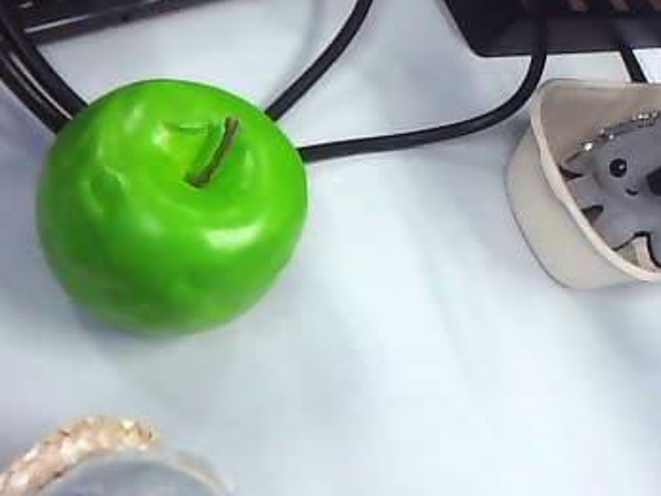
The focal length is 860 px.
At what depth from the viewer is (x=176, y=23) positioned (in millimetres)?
383

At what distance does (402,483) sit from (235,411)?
0.224 ft

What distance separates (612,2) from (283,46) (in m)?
0.23

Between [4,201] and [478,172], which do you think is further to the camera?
[478,172]

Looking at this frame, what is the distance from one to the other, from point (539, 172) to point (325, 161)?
9.8cm

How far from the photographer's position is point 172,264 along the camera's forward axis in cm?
25.7

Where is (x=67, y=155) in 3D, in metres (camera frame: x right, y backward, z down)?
(-0.075, -0.263, -0.027)

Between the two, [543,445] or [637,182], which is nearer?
[543,445]

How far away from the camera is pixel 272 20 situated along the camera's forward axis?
41.1 cm

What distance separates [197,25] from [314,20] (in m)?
0.06

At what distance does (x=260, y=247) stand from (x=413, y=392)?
0.361 ft

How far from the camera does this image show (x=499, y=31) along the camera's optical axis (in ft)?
1.53

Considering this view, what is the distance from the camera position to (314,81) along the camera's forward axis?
38.7 cm

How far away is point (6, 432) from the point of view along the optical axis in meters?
0.27

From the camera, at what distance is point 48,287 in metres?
0.30

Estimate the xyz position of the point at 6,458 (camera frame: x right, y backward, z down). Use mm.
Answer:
(-93, -269, 61)

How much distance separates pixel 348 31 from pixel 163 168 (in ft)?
0.55

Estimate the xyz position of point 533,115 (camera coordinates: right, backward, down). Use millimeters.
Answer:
(94, -394, -62)

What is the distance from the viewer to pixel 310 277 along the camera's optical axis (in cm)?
35.0

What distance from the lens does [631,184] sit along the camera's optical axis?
16.02 inches

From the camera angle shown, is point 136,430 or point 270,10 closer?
point 136,430

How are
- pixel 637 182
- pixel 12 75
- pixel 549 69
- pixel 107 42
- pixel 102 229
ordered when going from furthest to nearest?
pixel 549 69 → pixel 637 182 → pixel 107 42 → pixel 12 75 → pixel 102 229

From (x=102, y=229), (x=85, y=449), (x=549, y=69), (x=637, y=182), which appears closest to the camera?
(x=85, y=449)
